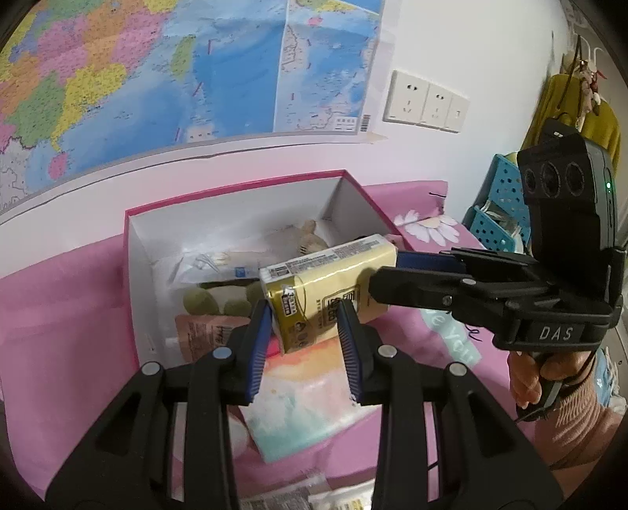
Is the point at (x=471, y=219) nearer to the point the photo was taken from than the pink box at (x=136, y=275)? Nope.
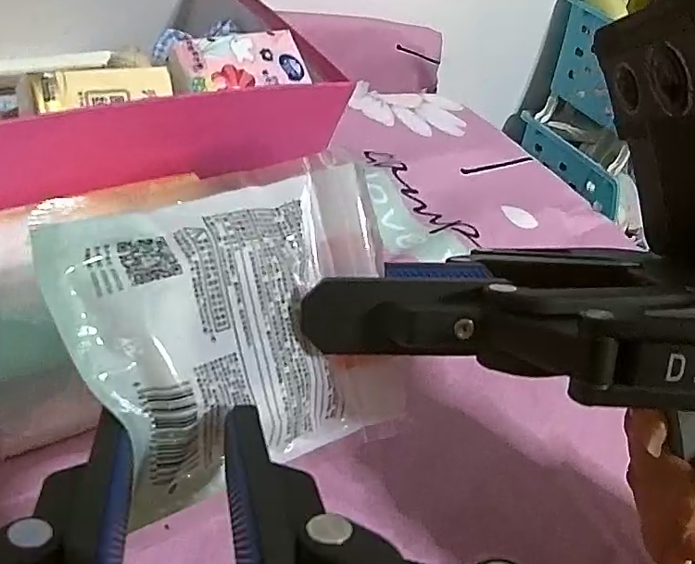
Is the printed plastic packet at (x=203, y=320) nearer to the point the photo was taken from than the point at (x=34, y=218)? Yep.
